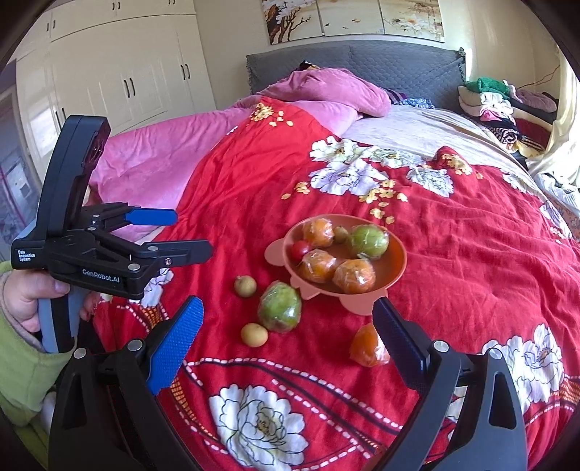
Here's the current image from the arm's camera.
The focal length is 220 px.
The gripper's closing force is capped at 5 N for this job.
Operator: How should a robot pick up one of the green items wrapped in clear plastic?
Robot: Grip it gently around its sides so it doesn't get squashed and the wrapping doesn't tear.
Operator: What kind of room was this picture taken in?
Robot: A bedroom
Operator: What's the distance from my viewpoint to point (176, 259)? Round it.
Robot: The camera sees point (176, 259) at a depth of 0.14 m.
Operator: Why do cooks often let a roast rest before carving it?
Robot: Resting helps the meat hold on to its juices when it is cut.
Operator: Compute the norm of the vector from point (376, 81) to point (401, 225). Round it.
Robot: The distance from point (376, 81) to point (401, 225) is 1.87 m.
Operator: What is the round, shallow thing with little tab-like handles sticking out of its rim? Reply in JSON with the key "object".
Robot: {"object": "bowl"}
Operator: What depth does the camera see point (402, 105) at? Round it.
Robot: The distance between the lens and point (402, 105) is 1.26 m.
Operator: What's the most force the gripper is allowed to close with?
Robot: The gripper may close with at most 5 N.
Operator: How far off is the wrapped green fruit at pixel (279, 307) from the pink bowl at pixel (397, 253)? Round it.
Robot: The distance separating the pink bowl at pixel (397, 253) and the wrapped green fruit at pixel (279, 307) is roughly 0.15 m.
